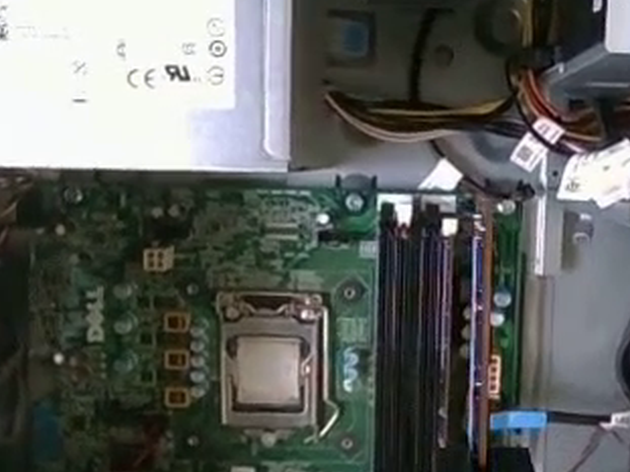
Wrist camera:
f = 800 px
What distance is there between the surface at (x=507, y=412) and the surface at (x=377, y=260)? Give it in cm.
roughly 9.5cm
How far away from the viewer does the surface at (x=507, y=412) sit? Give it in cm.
Roughly 36.9cm from the viewpoint.
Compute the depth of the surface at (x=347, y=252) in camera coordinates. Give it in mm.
Looks like 384mm.
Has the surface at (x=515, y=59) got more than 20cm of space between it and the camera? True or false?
True
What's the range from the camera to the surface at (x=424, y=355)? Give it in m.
About 0.377m from the camera.
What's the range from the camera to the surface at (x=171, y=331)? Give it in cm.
Close to 38.8cm.
